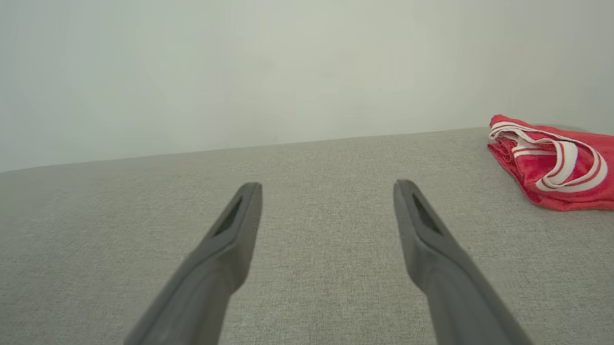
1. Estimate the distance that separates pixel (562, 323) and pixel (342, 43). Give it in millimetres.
543 mm
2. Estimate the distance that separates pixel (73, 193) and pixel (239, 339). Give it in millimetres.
342 mm
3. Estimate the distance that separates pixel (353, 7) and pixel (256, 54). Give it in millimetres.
196 mm
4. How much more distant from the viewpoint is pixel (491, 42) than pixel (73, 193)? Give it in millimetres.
134 mm
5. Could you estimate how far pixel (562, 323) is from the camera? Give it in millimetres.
189 mm
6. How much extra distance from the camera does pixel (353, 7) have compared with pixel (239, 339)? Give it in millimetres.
359 mm
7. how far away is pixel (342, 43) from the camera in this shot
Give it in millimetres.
607 mm
